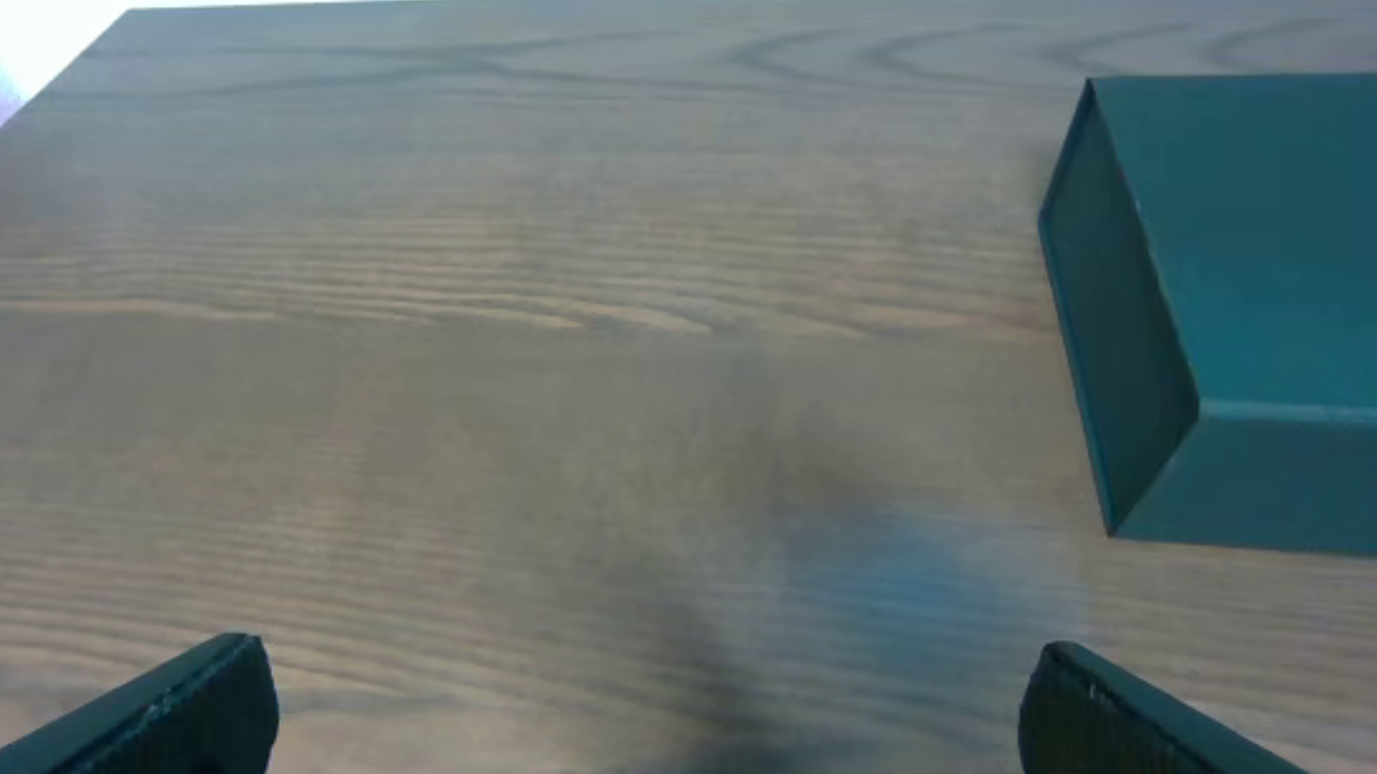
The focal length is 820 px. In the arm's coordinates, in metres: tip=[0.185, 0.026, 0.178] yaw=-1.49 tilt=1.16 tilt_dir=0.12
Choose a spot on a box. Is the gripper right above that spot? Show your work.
Box: pixel (1242, 214)
Spot straight below the gripper: below the image
Offset right in the image ~ 0.207 m
Offset up in the image ~ 0.200 m
Image right, in the arm's axes = (cos(yaw), sin(yaw)) = (cos(-1.49), sin(-1.49)) = (0.081, -0.997)
Image up, in the arm's axes = (-sin(yaw), cos(yaw)) = (0.997, 0.081)
Move = offset right * image right + offset up * image up = 0.207 * (0.081, -0.997) + 0.200 * (0.997, 0.081) = (0.216, -0.190) m
Goal = tip + move = (0.185, 0.026) + (0.216, -0.190) = (0.401, -0.164) m
Distance to move = sqrt(0.216**2 + (-0.190)**2) = 0.288 m
Lined up (within 0.02 m)? 0.288 >= 0.02, so no
